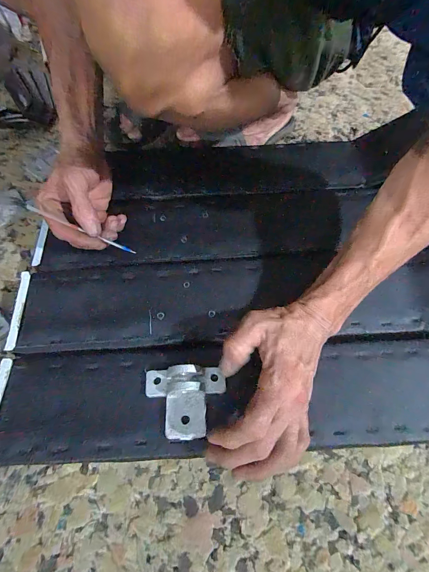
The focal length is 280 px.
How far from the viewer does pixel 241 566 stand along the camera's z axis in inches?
10.25

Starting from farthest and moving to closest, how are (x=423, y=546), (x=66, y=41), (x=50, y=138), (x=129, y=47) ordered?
(x=50, y=138), (x=66, y=41), (x=423, y=546), (x=129, y=47)

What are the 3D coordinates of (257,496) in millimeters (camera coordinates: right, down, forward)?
(45, 217, 285)

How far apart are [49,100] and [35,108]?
3.1 cm

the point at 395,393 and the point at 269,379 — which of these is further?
the point at 395,393

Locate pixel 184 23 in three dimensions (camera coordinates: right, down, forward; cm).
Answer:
(-1.9, -16.3, 17.3)

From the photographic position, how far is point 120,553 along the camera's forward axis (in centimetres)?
26.4

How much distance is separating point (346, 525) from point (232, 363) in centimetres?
20.9

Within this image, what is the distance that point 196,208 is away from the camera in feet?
1.303

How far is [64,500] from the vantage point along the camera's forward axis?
0.280m

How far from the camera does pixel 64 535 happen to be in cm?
27.0

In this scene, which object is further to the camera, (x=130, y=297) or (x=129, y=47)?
(x=130, y=297)

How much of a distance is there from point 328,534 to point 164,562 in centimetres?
16.0

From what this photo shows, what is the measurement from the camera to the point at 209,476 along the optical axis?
29.3 cm

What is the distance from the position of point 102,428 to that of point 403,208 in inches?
13.76

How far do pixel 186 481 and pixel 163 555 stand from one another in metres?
0.061

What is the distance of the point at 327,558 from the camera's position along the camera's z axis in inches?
10.39

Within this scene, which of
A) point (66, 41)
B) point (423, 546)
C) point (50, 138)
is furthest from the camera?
point (50, 138)

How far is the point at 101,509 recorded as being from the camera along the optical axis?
10.93 inches

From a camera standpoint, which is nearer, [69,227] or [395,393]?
[395,393]

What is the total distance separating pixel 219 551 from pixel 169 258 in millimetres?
311

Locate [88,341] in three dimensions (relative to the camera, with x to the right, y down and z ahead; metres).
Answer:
(-0.139, 0.062, 0.308)

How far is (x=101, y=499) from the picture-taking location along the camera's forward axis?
0.922 ft
